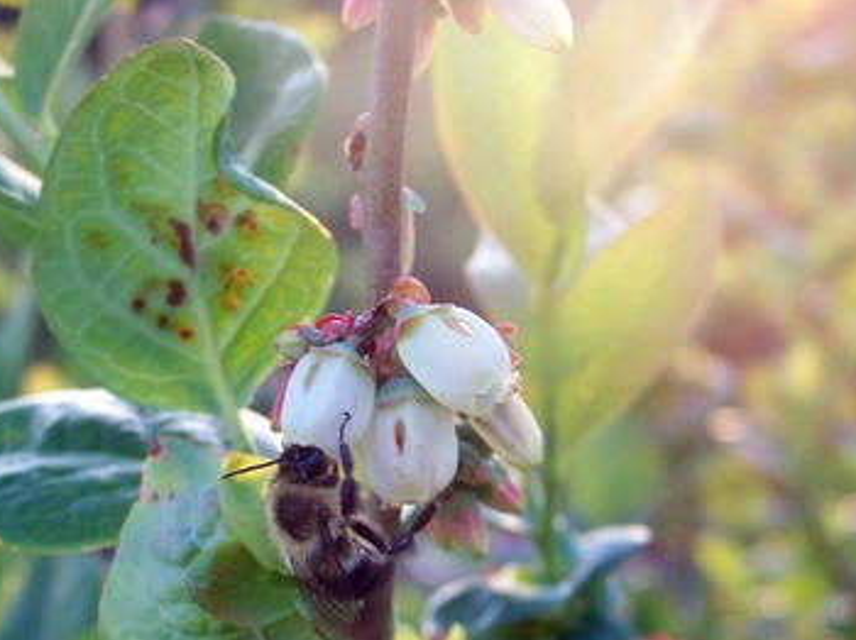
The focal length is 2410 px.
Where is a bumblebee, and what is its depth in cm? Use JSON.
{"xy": [331, 533], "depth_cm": 19.0}
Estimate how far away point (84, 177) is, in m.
0.198
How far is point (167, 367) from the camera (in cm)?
21.2
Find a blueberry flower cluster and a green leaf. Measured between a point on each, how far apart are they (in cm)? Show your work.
Blueberry flower cluster: pixel (409, 396), depth ≈ 18.5 cm
Green leaf: pixel (169, 243), depth ≈ 20.4 cm
Offset in the image plane ≈ 2.4 cm
Depth offset = 20.4 - 18.5 = 1.9 cm
Total distance = √(offset in the image plane² + depth offset²) = √(2.4² + 1.9²) = 3.1 cm
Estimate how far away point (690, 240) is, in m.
0.242
